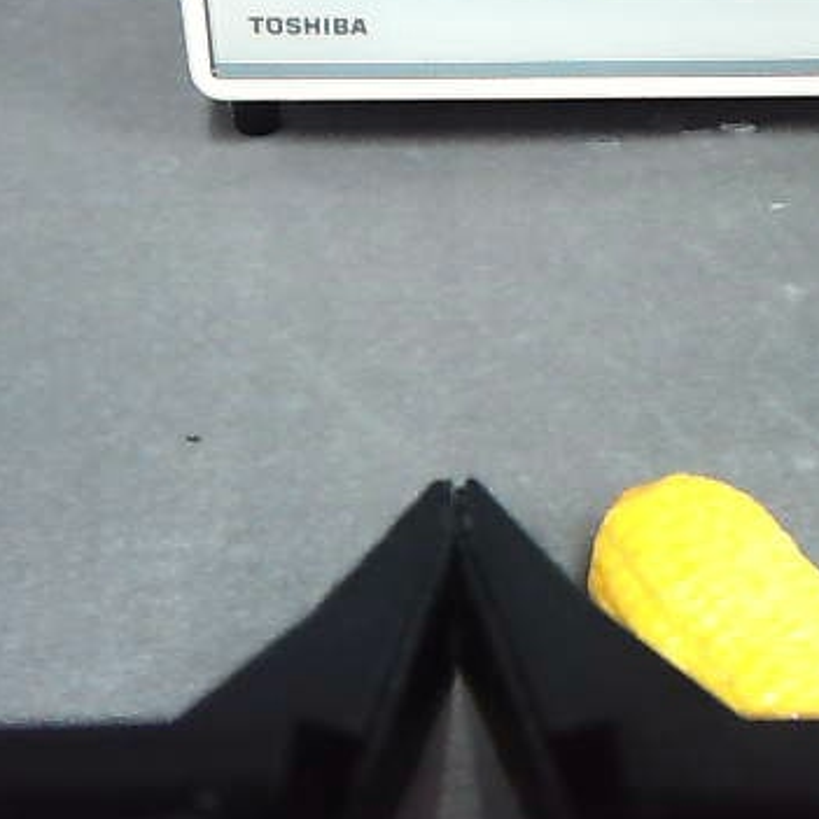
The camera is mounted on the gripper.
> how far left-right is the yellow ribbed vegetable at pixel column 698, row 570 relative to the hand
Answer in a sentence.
Compared with the fingertips, the yellow ribbed vegetable at pixel column 698, row 570 sits off to the side by 47mm to the right.
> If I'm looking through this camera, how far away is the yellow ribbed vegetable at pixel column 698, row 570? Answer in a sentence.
The camera sees the yellow ribbed vegetable at pixel column 698, row 570 at a depth of 207mm.
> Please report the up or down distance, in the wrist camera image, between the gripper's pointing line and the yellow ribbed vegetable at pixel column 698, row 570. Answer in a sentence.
For the arm to point straight at the yellow ribbed vegetable at pixel column 698, row 570, its up/down shift in the gripper's own frame is 51mm down.
